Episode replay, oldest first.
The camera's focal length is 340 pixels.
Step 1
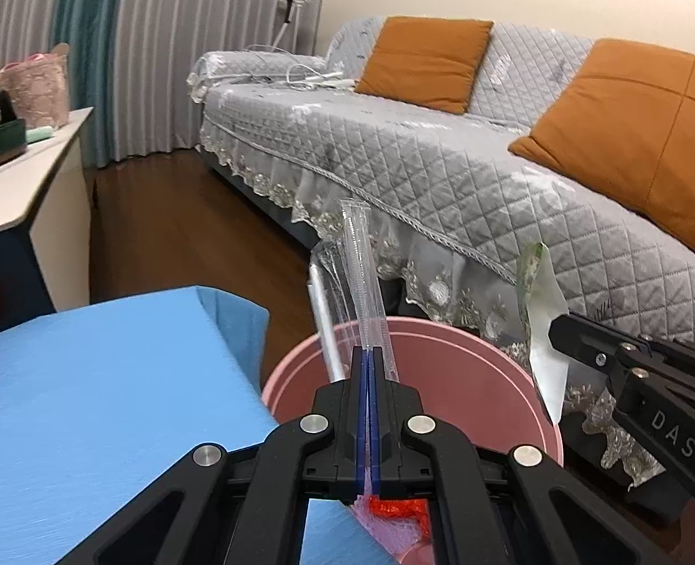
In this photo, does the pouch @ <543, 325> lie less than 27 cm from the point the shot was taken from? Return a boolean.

True

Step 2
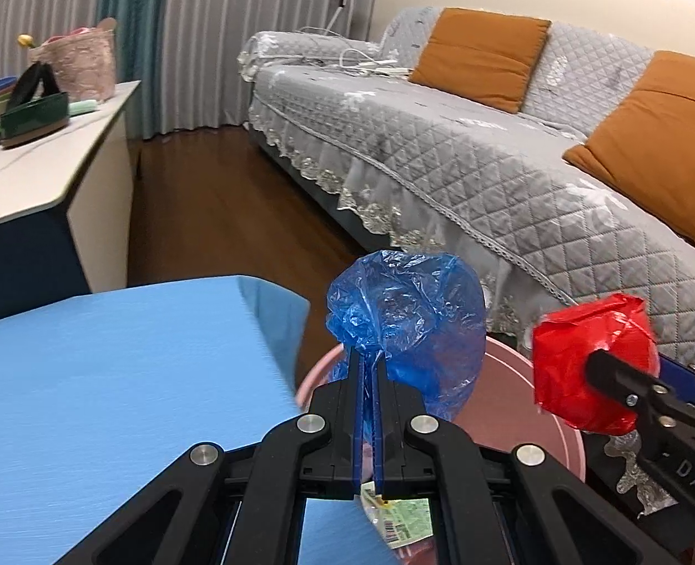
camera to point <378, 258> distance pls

12.6 cm.

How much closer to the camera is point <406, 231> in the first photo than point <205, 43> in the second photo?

88.6 cm.

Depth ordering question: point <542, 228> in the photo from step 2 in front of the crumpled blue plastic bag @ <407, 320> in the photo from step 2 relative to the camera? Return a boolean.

False

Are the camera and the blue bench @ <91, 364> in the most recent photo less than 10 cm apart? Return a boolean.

False

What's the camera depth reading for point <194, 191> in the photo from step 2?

111.8 cm.

